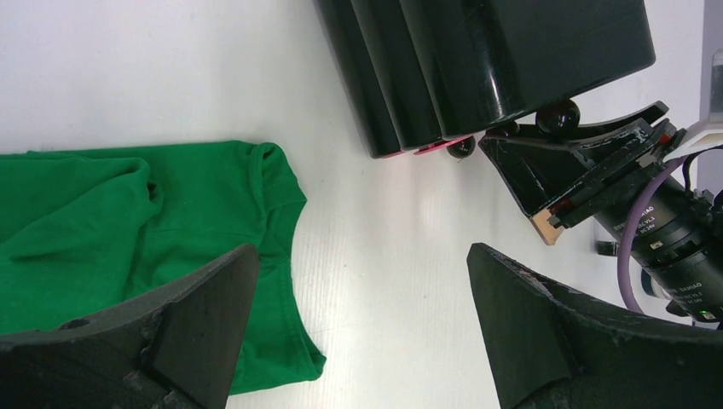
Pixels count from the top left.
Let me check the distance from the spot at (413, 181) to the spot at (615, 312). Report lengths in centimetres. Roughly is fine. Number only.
32

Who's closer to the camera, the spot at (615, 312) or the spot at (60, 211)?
spot at (615, 312)

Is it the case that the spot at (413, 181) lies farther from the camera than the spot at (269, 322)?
yep

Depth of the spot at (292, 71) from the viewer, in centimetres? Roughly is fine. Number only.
34

